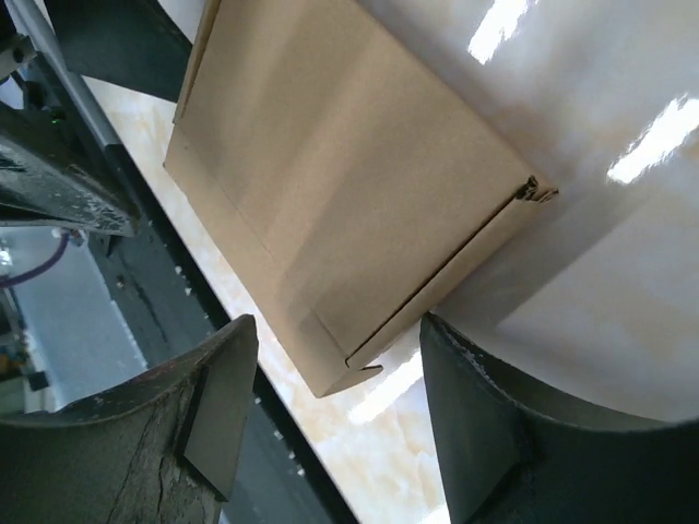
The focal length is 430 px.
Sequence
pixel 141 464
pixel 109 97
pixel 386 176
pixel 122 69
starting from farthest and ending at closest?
pixel 109 97
pixel 122 69
pixel 386 176
pixel 141 464

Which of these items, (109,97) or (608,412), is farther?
(109,97)

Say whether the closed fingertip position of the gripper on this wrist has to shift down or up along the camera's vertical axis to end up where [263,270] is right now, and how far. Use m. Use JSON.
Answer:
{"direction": "up", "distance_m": 0.018}

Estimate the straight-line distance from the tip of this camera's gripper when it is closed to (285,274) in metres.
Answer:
0.03

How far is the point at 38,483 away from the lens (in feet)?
0.15

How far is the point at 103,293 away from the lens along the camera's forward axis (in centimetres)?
39.2

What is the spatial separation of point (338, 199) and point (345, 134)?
1.9cm

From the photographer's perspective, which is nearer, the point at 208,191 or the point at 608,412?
the point at 608,412

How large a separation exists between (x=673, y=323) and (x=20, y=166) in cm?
18.5

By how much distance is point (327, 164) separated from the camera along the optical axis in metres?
0.13

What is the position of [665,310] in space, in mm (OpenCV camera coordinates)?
(79, 11, 106)

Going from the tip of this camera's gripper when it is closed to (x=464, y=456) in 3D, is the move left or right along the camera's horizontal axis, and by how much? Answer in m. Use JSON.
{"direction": "right", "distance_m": 0.030}

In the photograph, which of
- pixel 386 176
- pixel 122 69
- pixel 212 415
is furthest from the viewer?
pixel 122 69

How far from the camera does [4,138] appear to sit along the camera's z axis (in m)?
0.12

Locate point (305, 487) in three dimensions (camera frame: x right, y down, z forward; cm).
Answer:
(-2.4, 12.3, 23.5)

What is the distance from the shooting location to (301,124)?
13.6 centimetres

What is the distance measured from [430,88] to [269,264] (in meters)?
0.08

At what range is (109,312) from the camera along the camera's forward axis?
39.1cm

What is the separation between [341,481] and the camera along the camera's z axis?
0.21 metres

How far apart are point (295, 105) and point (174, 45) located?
8.0 cm

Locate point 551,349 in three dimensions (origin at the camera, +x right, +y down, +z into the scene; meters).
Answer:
(0.060, 0.025, 0.128)

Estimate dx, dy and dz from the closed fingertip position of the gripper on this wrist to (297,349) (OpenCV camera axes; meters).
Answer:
(-0.015, 0.011, 0.008)

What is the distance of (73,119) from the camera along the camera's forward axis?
0.34 metres

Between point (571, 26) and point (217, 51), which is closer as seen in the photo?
point (571, 26)

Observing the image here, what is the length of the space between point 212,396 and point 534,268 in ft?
0.31

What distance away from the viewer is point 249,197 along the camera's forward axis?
15.9 cm

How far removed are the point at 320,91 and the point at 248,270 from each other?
0.07 m
